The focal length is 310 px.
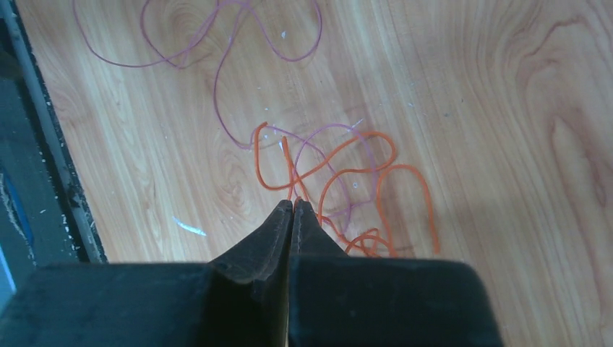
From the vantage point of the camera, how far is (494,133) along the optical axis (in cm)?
16.0

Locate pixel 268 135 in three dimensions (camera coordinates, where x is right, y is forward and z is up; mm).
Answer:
(-23, 209, 24)

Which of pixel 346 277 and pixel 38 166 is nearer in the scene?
pixel 346 277

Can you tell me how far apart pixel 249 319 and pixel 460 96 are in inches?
6.19

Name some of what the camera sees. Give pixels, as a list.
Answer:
- pink strand (215, 87)

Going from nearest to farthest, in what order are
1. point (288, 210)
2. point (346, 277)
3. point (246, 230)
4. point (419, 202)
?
point (346, 277) < point (288, 210) < point (419, 202) < point (246, 230)

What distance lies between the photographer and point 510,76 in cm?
15.4

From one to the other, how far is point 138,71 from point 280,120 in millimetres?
129

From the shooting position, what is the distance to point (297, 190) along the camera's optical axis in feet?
0.679

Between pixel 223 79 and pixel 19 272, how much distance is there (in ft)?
1.097

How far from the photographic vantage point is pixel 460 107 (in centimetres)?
16.4

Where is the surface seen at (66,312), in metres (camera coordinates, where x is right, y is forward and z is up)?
(-0.023, 0.030, -0.014)

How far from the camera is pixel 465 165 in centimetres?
16.8

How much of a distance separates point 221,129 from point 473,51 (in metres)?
0.162

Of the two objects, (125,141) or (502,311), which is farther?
(125,141)

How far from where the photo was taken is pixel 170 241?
0.258 meters

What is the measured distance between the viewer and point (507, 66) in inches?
6.04

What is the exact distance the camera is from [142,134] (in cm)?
25.0
